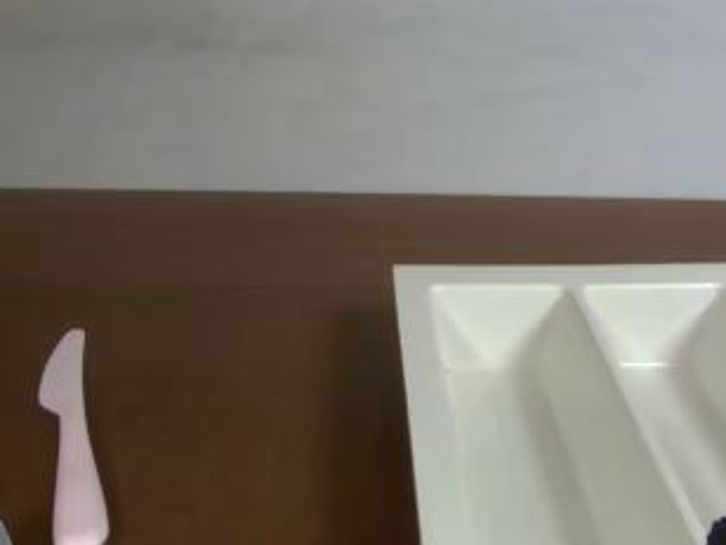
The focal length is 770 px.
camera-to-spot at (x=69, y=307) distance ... 470 millimeters
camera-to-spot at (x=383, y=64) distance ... 577 millimeters
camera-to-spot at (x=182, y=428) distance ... 371 millimeters
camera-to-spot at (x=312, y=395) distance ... 395 millimeters
